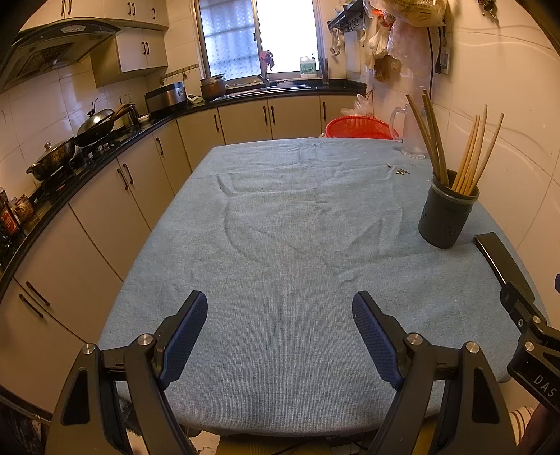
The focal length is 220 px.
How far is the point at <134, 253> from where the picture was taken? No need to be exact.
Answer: 101 centimetres
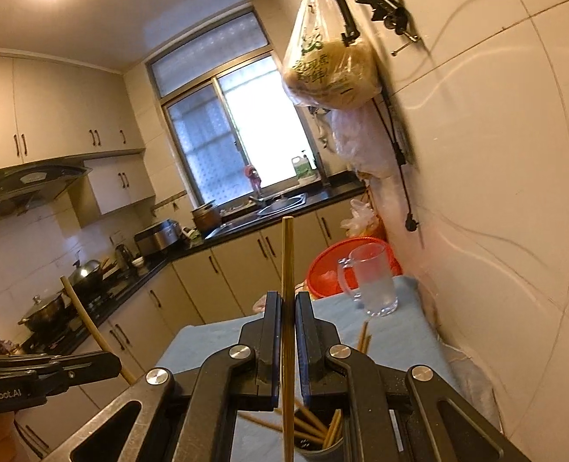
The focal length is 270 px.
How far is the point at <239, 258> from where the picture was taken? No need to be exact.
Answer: 174 centimetres
